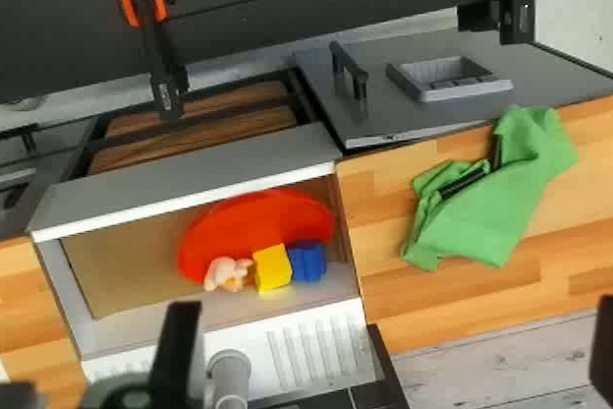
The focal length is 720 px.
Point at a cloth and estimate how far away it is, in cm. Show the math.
Pixel: (486, 206)
Edges: (425, 271), (539, 107)
Apparent span = √((539 - 425)² + (271 - 107)²) = 200 px
Real span ≈ 20.3 cm
Depth = focal length · real span / apparent span = 720 · 20.3 / 200 = 73.1 cm
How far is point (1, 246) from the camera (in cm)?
77.4
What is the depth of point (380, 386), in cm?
82.7
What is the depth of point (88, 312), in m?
0.87
